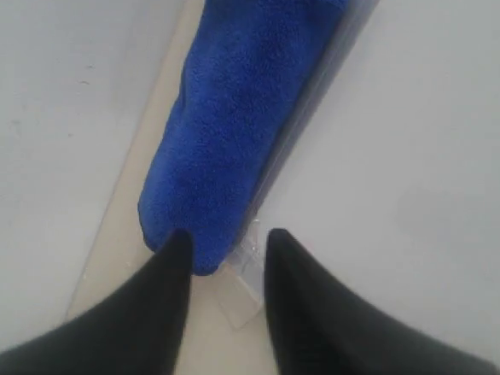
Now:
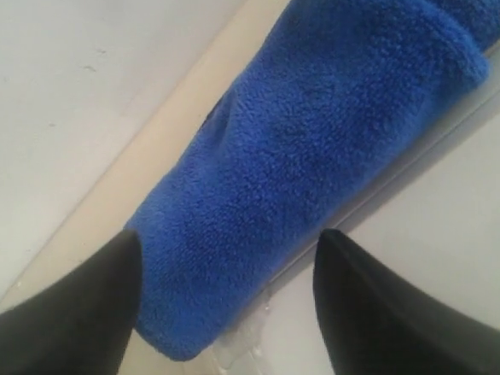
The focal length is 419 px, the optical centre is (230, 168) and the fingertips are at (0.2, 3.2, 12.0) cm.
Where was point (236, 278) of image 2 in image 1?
[219, 198]
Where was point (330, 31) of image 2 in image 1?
out of view
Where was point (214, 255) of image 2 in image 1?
[198, 185]
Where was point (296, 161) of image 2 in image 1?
[230, 99]
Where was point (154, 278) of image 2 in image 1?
[166, 216]
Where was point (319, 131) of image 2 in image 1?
[238, 72]
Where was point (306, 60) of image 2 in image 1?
[222, 25]
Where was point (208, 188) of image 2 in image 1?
[182, 139]
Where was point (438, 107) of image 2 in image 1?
[315, 30]
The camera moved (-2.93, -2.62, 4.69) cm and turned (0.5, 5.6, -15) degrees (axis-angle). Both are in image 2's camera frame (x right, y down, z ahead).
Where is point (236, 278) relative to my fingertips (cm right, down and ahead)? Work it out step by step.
In image 1: (219, 198)
Lens distortion: small
Without the rotation = (219, 198) rotated by (-0.5, -5.6, 15) degrees = (170, 193)
Parallax in y = 193 - 278 = -85 px
Pixels from centre = 193 - 168 = 25 px
Depth = (focal length * move down - pixels from centre * move ahead) / parallax = (419 * (-2.62) - 25 * 4.69) / (-85) = (-1097.78 - 117.25) / (-85) = -1215.03 / (-85) = 14.3 cm
Right of the camera = (x - centre x) * depth / focal length = (236 - 230) * 14.3 / 419 = 0.2 cm
Down from the camera = (y - centre y) * depth / focal length = (278 - 168) * 14.3 / 419 = 3.8 cm
From the fingertips = (right, down, depth) - fingertips = (0.2, 3.8, 14.3) - (0.2, 3.2, 12.0) = (0.0, 0.6, 2.3) cm
Between the fingers? no
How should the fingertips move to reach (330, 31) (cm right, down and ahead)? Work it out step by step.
In image 1: out of view, so can't triangulate
Estimated depth ≈ 12.5 cm
Right of the camera = (x - centre x) * depth / focal length = (330 - 230) * 12.5 / 419 = 3.0 cm
Down from the camera = (y - centre y) * depth / focal length = (31 - 168) * 12.5 / 419 = -4.1 cm
From the fingertips = (right, down, depth) - fingertips = (3.0, -4.1, 12.5) - (0.2, 3.2, 12.0) = (2.8, -7.3, 0.5) cm
Between the fingers? no
